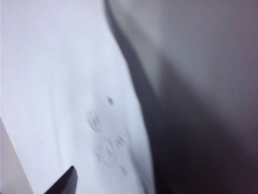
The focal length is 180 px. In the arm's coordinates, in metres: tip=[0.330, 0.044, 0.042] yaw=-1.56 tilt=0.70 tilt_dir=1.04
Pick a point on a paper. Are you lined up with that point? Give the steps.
Paper: at (61, 80)
Spot straight below the gripper: (130, 156)
Gap right in the picture ≈ -0.063 m
Gap up in the picture ≈ 0.039 m
Picture right, in the arm's axes = (cos(yaw), sin(yaw)) = (cos(-1.56), sin(-1.56)) = (0.011, -1.000)
Picture up, in the arm's axes = (-sin(yaw), cos(yaw)) = (1.000, 0.011)
Move = gap right × picture right + gap up × picture up = -0.063 × (0.011, -1.000) + 0.039 × (1.000, 0.011) = (0.038, 0.063) m
New position = tip + move = (0.330, 0.044) + (0.038, 0.063) = (0.368, 0.107) m
Length of the move = √(0.038² + 0.063²) = 0.074 m
Lined up (within 0.02 m)? 0.074 ≥ 0.02, so no
